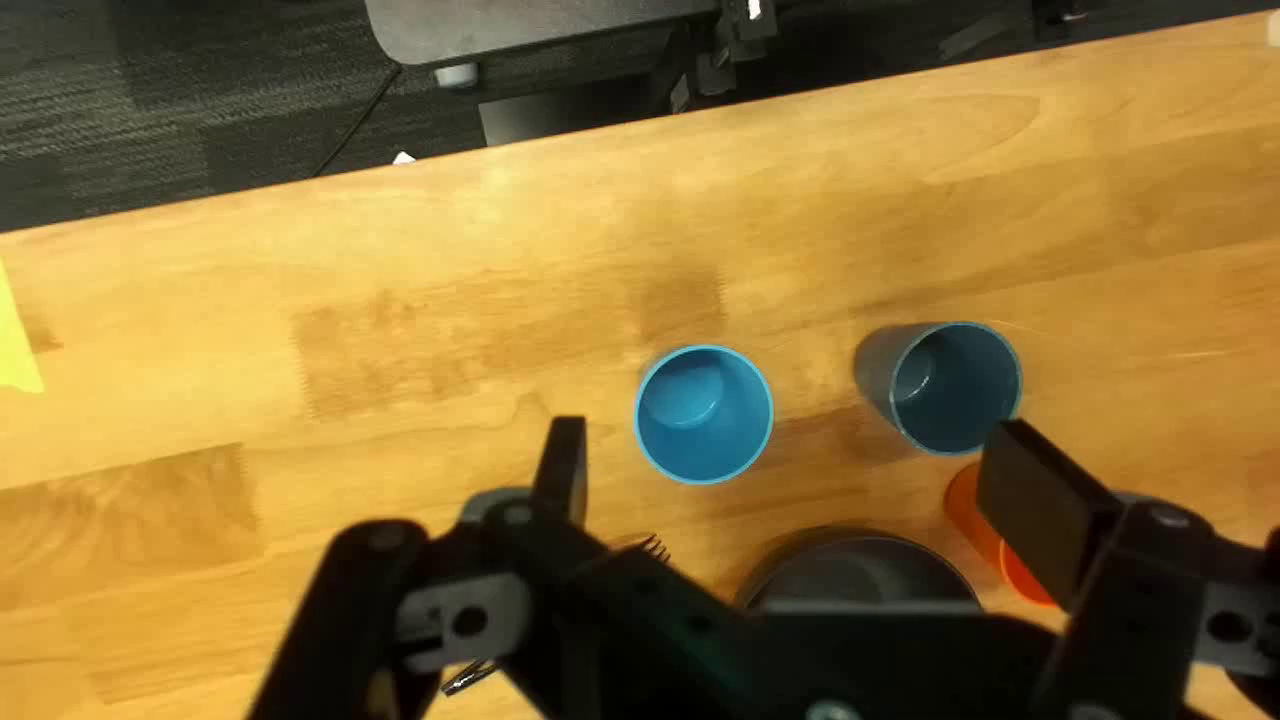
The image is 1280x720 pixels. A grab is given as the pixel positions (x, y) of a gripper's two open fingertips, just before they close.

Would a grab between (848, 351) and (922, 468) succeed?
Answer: No

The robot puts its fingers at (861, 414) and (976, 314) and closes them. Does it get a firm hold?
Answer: Yes

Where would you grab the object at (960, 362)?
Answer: [[903, 451], [965, 309]]

